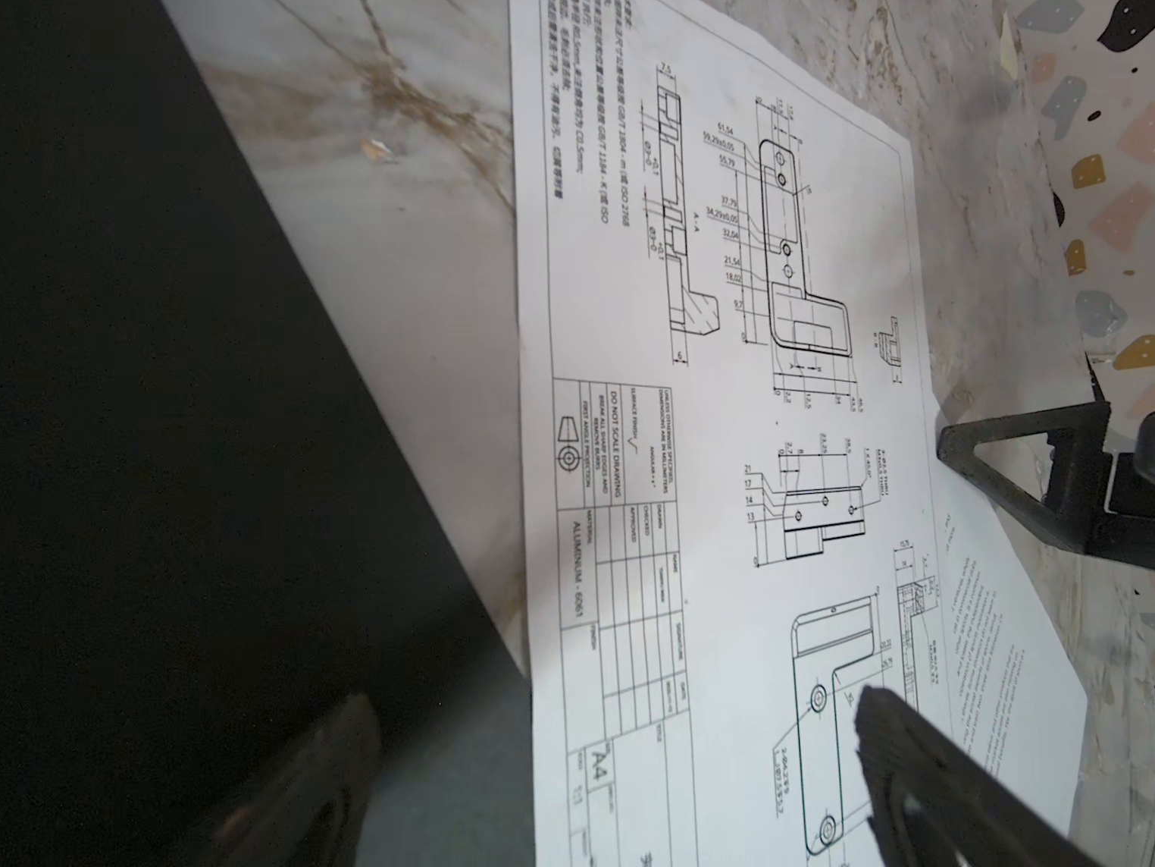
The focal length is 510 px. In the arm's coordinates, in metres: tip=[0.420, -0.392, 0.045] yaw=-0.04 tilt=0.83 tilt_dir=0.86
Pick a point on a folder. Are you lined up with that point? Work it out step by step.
Folder: at (94, 429)
Going straight down, the gripper lands at: (537, 689)
Gap right in the image ≈ -0.078 m
Gap up in the image ≈ 0.049 m
Image right, in the arm's axes = (cos(yaw), sin(yaw)) = (cos(-0.04), sin(-0.04)) = (0.999, -0.040)
Image up, in the arm's axes = (-sin(yaw), cos(yaw)) = (0.040, 0.999)
Move = gap right * image right + gap up * image up = -0.078 * (0.999, -0.040) + 0.049 * (0.040, 0.999) = (-0.076, 0.052) m
New position = tip + move = (0.420, -0.392) + (-0.076, 0.052) = (0.344, -0.340) m
Length of the move = sqrt((-0.076)^2 + 0.052^2) = 0.092 m
Lined up (within 0.02 m)? 0.092 >= 0.02, so no
